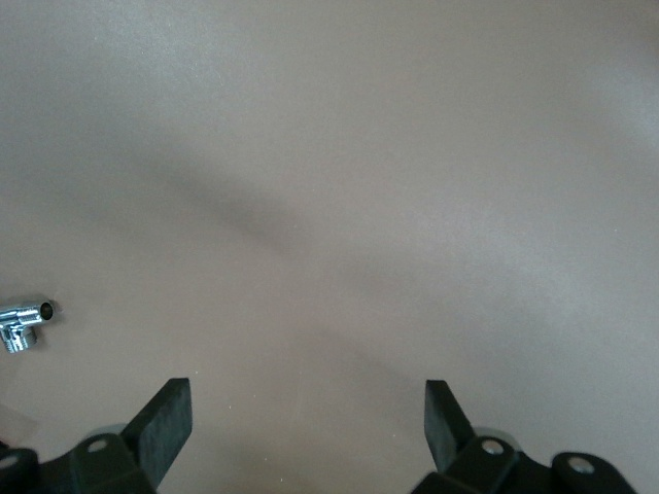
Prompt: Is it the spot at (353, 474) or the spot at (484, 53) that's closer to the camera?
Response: The spot at (484, 53).

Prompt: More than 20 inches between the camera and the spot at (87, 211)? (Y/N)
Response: N.

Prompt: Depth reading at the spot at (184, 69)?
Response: 11.4 inches.

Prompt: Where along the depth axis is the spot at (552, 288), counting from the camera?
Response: 12.9 inches.

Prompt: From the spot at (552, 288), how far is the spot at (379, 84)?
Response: 8.5 inches.

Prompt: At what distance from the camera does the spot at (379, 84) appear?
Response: 11.6 inches.

